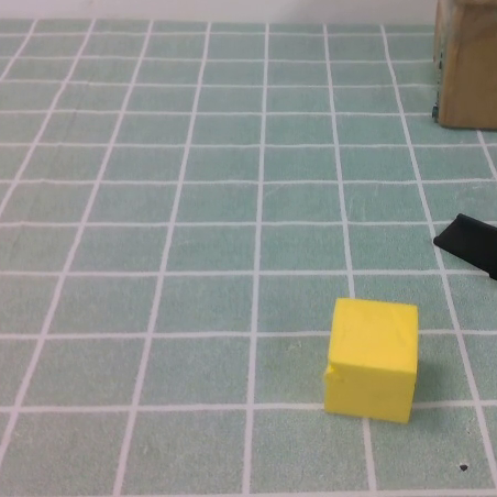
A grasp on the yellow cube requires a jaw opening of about 0.035 m.
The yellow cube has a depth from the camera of 0.257 m.
